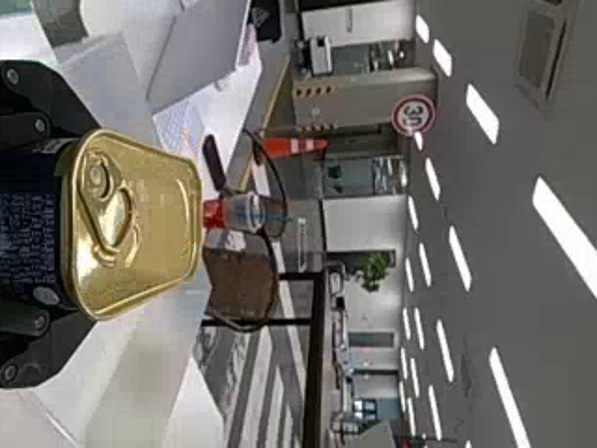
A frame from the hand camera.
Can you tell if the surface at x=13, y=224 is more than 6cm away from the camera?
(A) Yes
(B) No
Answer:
(A)
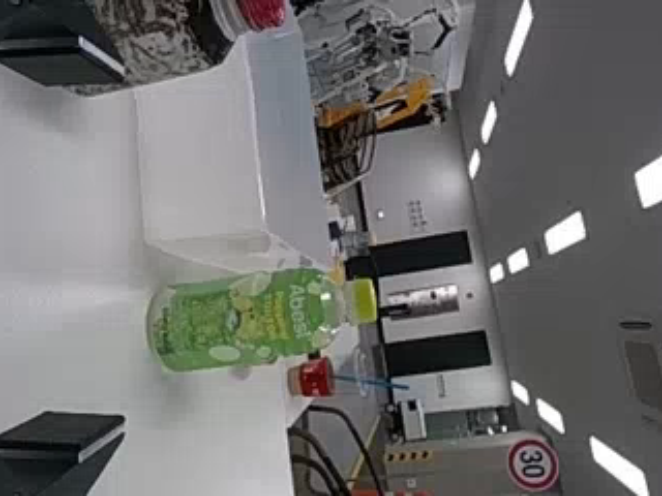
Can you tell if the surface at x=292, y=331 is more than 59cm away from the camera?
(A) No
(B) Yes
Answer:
(A)
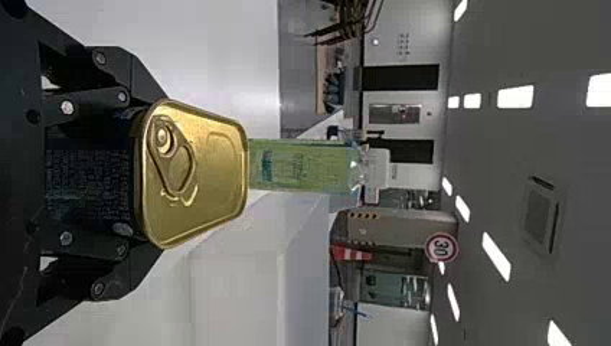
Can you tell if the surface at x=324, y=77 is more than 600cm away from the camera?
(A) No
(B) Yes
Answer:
(A)
